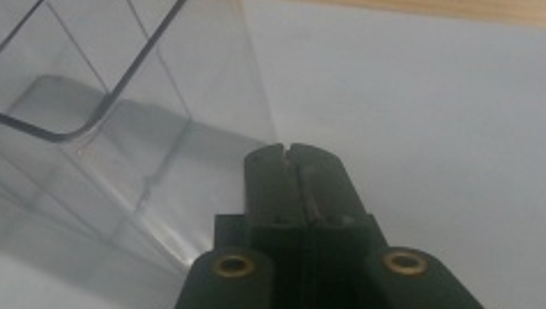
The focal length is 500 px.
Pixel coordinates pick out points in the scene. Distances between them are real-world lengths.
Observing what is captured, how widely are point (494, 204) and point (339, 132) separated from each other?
57 millimetres

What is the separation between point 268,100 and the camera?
0.20m

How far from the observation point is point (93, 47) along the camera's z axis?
238 millimetres

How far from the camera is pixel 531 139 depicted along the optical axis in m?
0.17

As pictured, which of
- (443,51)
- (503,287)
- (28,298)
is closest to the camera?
(503,287)

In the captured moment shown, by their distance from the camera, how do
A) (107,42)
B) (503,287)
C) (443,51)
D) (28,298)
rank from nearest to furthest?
1. (503,287)
2. (28,298)
3. (443,51)
4. (107,42)

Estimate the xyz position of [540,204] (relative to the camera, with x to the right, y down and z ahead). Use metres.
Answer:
(0.083, 0.016, 0.158)

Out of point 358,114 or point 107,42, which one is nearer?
point 358,114

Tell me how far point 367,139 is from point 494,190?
45mm

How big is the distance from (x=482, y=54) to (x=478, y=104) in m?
0.02

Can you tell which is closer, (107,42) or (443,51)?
(443,51)

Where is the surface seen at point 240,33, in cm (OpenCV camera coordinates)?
(-1.4, -5.2, 22.3)

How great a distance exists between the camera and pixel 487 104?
0.594 ft

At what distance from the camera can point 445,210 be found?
0.16 metres

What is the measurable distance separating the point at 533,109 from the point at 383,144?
0.05 m

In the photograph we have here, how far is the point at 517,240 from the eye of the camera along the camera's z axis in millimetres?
153

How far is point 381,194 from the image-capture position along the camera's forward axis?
0.555ft

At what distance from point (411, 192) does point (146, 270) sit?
0.307 ft

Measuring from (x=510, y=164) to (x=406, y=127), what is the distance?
3.6 centimetres

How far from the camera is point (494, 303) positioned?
0.14 meters

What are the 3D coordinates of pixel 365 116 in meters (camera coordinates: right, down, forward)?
(0.034, -0.014, 0.188)

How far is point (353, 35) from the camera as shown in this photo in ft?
0.69

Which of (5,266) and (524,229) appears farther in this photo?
(5,266)
